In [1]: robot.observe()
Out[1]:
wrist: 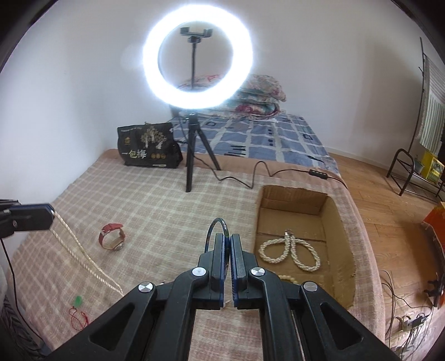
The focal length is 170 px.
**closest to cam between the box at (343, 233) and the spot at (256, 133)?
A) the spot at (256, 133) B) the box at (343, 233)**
B

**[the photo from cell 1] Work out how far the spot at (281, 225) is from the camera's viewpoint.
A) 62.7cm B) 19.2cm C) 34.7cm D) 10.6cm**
C

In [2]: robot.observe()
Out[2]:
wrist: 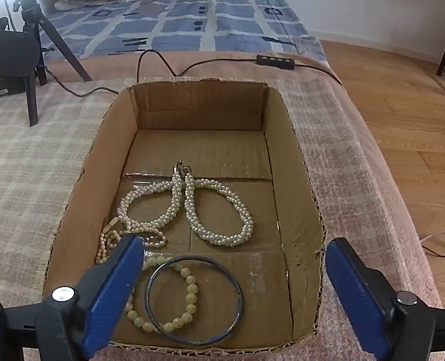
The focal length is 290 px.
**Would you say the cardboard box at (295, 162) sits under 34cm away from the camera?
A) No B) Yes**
B

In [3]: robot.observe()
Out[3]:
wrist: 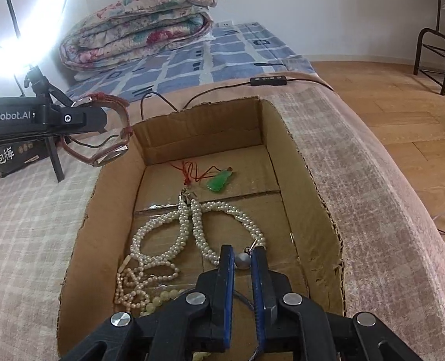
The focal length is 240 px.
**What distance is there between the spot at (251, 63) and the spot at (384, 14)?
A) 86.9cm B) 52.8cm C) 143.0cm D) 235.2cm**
C

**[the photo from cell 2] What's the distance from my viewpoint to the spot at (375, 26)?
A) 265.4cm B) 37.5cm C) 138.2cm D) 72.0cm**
C

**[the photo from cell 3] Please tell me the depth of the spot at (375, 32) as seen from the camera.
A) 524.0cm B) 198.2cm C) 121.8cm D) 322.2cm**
C

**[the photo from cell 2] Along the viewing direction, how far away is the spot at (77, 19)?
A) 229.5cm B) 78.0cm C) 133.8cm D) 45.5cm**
B

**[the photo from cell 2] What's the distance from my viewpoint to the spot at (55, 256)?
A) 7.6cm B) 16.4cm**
B

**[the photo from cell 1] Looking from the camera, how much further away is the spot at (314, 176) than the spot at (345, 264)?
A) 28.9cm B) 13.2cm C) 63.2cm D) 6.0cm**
A

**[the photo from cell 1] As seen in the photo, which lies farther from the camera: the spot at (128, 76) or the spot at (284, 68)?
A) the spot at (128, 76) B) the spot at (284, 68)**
B

